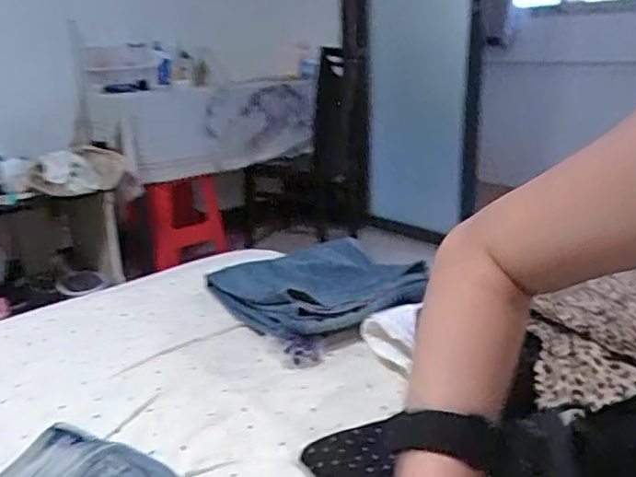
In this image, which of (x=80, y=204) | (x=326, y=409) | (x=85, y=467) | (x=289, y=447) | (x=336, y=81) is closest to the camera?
(x=85, y=467)

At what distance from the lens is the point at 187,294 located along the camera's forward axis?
1141 millimetres

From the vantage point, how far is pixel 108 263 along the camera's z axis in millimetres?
2704

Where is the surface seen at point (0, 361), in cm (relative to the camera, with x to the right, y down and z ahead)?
(-47.7, 18.5, 89.2)

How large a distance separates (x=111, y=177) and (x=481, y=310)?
90.28 inches

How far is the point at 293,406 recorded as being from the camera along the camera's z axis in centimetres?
76.6

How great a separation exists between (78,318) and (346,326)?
18.42 inches

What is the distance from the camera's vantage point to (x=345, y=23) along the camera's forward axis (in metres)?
2.568

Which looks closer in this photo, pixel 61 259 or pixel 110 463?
pixel 110 463

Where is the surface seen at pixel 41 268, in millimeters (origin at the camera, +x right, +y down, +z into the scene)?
(-1172, 127, 2521)

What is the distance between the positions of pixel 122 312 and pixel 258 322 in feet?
0.853

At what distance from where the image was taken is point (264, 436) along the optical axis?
714 mm

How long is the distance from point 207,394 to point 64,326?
35.3 cm

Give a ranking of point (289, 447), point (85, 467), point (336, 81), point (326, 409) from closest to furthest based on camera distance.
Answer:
point (85, 467), point (289, 447), point (326, 409), point (336, 81)

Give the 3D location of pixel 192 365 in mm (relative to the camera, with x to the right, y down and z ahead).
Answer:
(-183, 185, 865)

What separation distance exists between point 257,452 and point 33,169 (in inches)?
79.12

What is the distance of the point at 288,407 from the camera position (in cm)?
76.6

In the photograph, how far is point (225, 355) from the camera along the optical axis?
2.969 feet

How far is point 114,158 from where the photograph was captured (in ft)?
7.892

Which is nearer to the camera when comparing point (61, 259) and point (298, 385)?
point (298, 385)

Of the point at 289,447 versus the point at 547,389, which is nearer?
the point at 547,389

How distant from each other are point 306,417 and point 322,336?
0.600 feet

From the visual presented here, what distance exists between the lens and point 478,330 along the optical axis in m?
0.350
